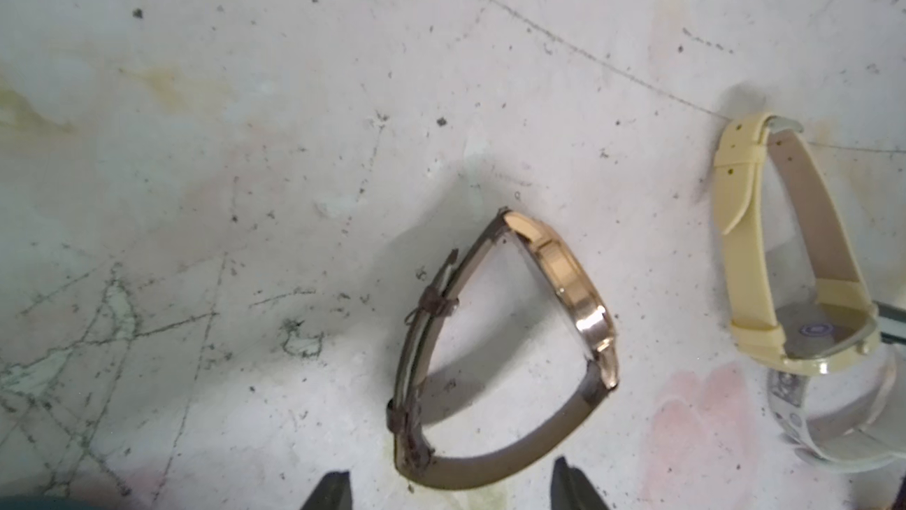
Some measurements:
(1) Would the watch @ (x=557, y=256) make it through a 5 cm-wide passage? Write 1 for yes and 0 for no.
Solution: 0
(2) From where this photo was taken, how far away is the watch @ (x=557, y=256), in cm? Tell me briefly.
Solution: 13.2 cm or so.
